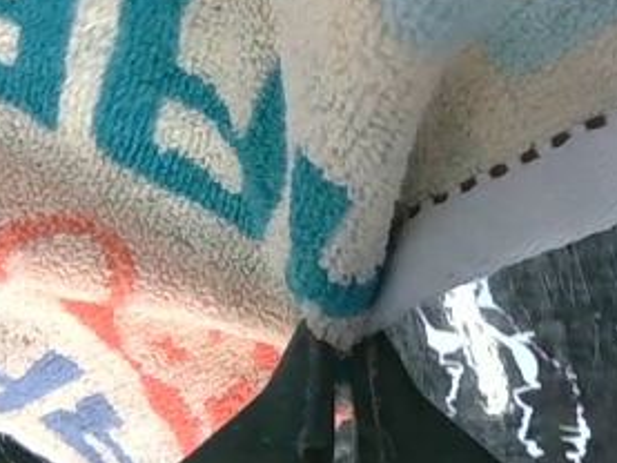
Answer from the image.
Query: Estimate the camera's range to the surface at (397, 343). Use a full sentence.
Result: The z-distance from the camera to the surface at (397, 343) is 0.170 meters.
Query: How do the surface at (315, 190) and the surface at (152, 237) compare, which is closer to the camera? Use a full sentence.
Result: When the surface at (315, 190) and the surface at (152, 237) are compared by distance to the camera, the closer is the surface at (315, 190).
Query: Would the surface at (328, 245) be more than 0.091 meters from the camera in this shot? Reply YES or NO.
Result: YES.
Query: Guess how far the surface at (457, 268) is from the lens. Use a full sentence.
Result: The z-distance from the camera to the surface at (457, 268) is 0.132 meters.
